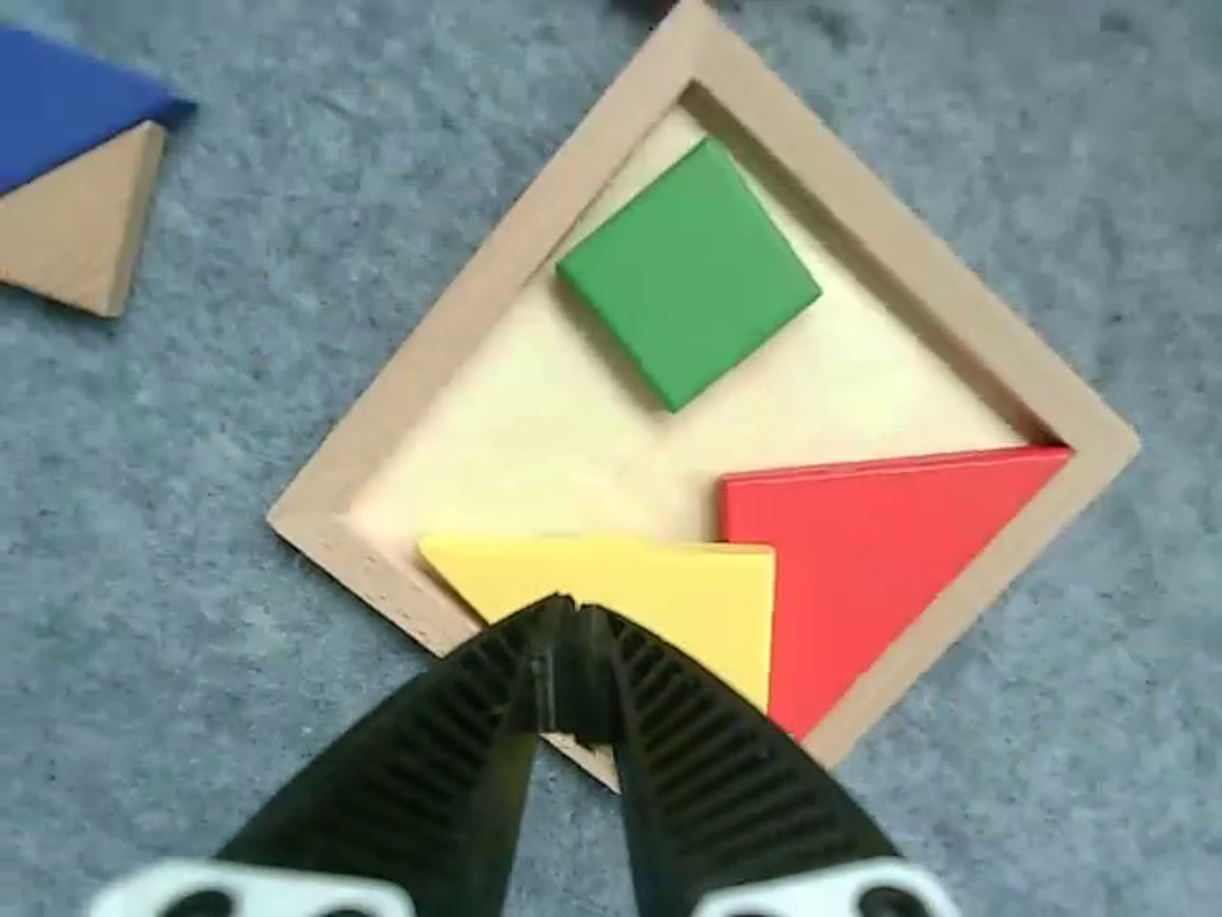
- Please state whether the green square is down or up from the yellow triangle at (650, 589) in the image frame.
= up
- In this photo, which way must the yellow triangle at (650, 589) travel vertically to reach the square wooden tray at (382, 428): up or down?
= up
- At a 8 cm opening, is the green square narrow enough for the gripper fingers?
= yes
